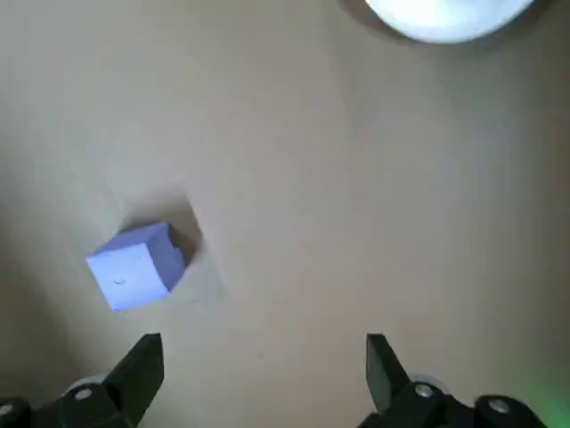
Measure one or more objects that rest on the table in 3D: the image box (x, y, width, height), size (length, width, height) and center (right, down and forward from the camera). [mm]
1. purple cube: [86, 223, 99, 87], [61, 60, 65], [-139, 46, 339] mm

